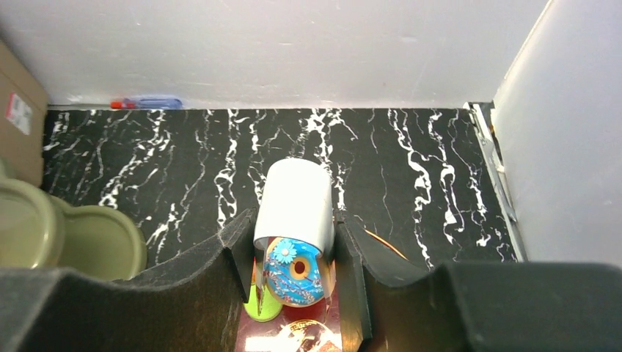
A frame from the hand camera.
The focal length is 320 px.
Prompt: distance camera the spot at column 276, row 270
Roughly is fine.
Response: about 12 centimeters

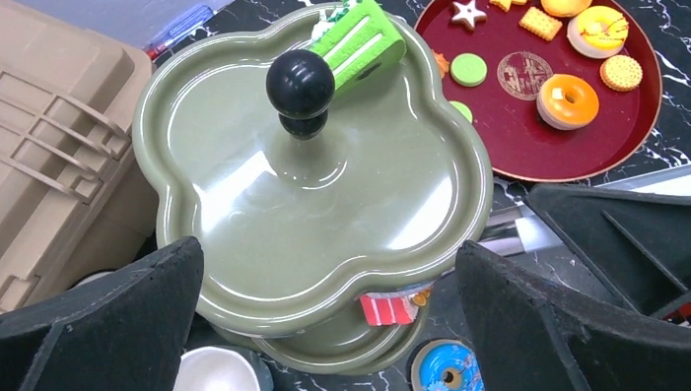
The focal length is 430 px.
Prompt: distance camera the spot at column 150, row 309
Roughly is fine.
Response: about 11 centimeters

